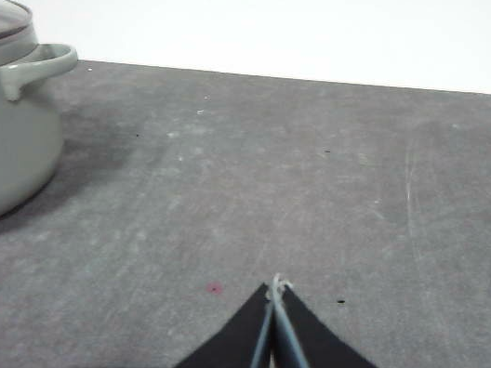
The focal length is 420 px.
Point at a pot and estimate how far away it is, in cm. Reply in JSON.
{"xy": [17, 138], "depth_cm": 31.5}
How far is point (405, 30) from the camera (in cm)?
68.2
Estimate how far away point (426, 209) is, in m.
0.407
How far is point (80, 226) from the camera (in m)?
0.346
